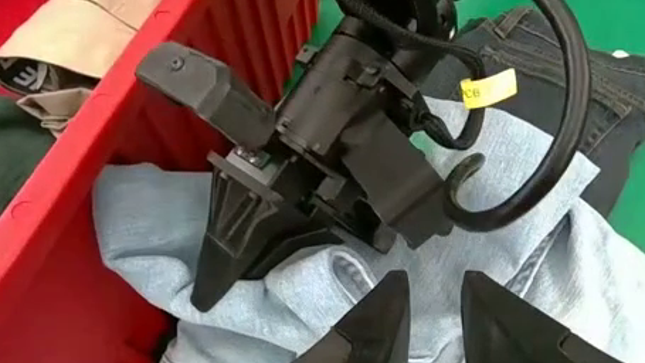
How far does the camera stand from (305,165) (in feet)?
0.744

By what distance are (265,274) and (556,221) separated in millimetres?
201

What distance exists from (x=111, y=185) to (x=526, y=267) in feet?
0.838

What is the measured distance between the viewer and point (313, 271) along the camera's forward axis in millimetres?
230

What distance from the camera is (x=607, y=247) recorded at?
30.0cm

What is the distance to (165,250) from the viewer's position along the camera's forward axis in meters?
0.255

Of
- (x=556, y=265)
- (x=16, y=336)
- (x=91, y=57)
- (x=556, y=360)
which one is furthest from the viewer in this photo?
(x=91, y=57)

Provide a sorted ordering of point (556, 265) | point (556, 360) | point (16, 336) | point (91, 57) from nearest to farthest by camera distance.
1. point (556, 360)
2. point (16, 336)
3. point (556, 265)
4. point (91, 57)

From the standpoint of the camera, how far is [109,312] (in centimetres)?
27.0

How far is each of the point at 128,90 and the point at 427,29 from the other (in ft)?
0.505

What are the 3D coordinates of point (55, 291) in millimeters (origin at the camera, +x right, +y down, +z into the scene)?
(-125, 52, 228)

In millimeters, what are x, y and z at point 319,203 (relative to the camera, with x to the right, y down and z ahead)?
(-1, 12, 238)

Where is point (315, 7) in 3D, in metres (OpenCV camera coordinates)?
(-0.006, -0.197, 0.539)

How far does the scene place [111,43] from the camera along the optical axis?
481 millimetres

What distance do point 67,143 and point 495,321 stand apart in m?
0.220

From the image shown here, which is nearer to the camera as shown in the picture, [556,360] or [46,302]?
[556,360]

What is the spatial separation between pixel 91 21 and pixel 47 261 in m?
0.343

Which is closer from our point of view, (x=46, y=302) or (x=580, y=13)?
(x=46, y=302)

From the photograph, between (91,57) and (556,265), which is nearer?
(556,265)

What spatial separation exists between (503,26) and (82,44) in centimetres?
40.9

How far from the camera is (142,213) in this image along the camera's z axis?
24.8 cm

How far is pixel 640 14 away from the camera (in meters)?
0.518

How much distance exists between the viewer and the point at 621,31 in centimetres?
50.5
